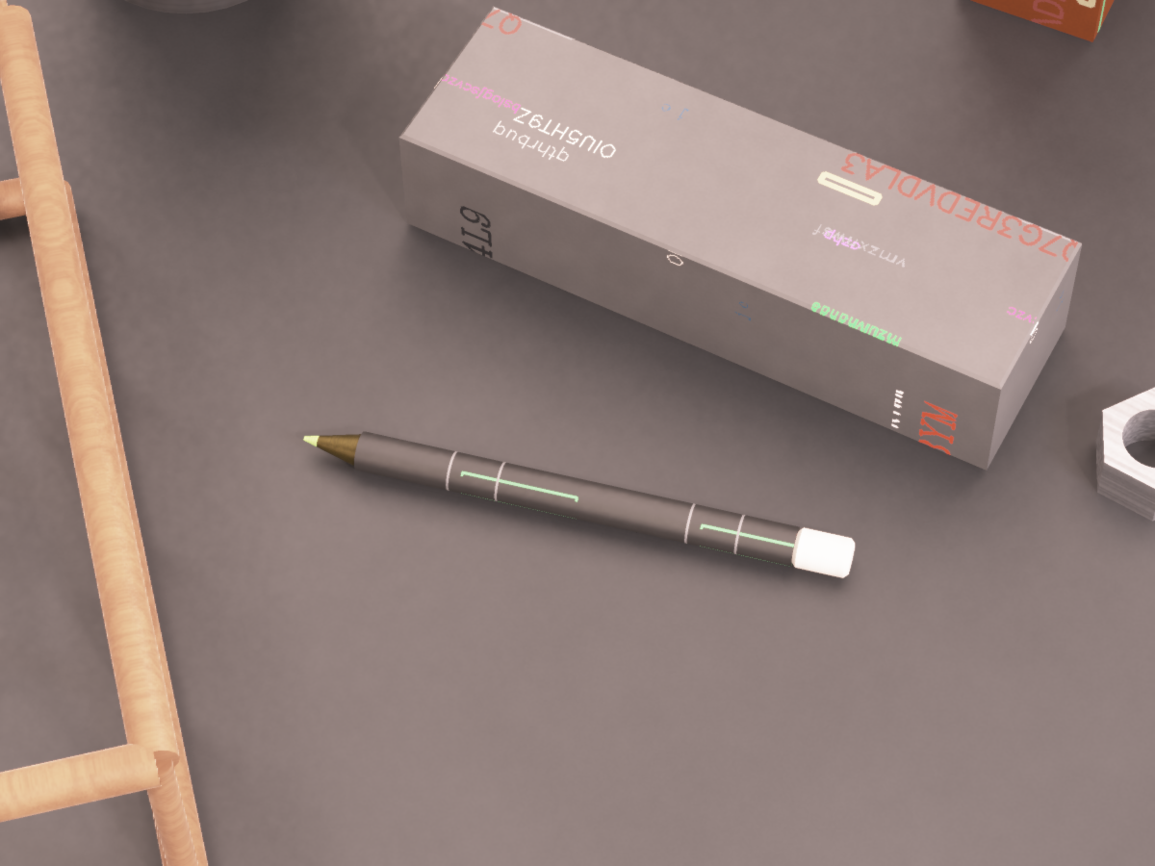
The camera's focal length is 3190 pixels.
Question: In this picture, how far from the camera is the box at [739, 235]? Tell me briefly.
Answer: Approximately 76.3 cm.

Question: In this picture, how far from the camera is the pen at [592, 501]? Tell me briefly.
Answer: Approximately 75.4 cm.

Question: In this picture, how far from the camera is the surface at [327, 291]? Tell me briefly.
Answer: Approximately 80.0 cm.

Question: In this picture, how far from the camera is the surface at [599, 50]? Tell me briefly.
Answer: Approximately 79.5 cm.

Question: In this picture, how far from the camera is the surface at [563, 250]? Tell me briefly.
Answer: Approximately 78.4 cm.

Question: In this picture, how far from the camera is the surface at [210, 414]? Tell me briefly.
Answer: Approximately 78.0 cm.

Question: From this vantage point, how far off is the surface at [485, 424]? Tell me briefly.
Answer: 77.7 cm or so.

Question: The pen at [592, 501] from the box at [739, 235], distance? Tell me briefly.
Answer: Just about 7.3 cm.

